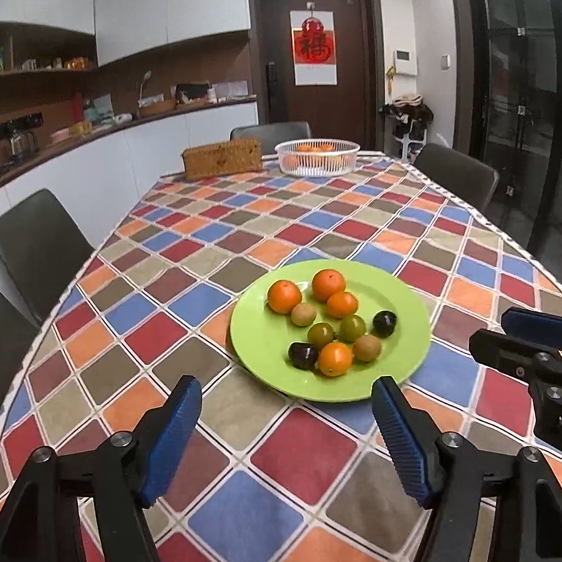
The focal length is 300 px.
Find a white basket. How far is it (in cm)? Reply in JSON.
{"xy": [337, 162], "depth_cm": 76.7}
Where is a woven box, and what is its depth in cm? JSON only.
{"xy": [236, 155], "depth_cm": 82.8}
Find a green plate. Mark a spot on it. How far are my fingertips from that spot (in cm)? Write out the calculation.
Where the fingertips would meet: at (285, 381), depth ~ 13.1 cm
Green plate: at (261, 336), depth ~ 30.8 cm
Forward = object depth - fingertip depth = 30.8 - 13.1 = 17.7 cm
Right of the fingertips ~ -2.6 cm
Down from the fingertips ~ -0.1 cm
Total distance = sqrt(forward**2 + right**2 + down**2) = sqrt(17.7**2 + (-2.6)**2 + (-0.1)**2) = 17.9 cm
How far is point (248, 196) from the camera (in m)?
0.676
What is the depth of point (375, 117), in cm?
190.7
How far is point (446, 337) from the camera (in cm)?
30.1
